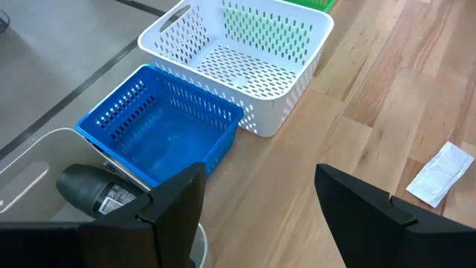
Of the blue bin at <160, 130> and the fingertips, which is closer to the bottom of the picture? the fingertips
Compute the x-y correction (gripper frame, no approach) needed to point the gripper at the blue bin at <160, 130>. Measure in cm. left by 11.4 centimetres / down by 4.5 centimetres
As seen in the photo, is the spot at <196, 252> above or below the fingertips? below
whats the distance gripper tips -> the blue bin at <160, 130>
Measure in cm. 23.4 centimetres
